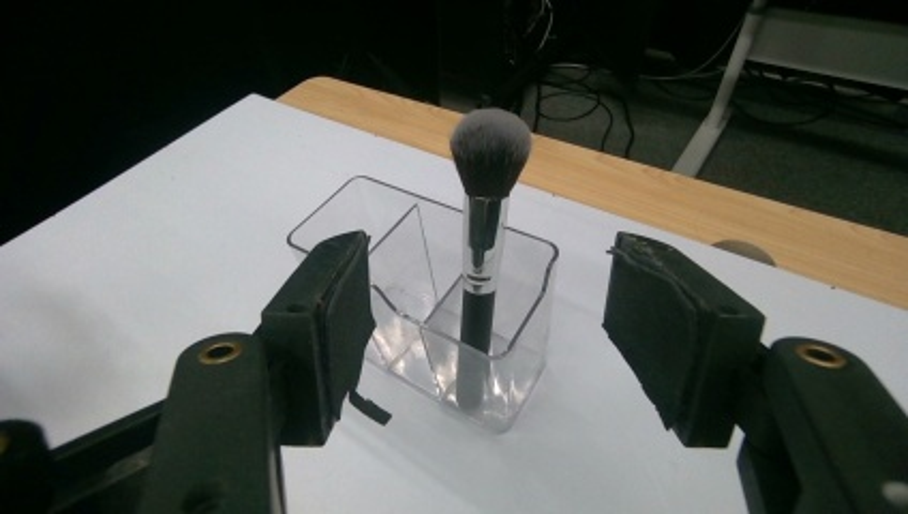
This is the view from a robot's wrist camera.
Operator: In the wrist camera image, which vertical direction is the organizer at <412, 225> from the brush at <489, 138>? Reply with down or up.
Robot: Down.
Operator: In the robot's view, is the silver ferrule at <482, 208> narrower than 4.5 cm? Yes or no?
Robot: Yes.
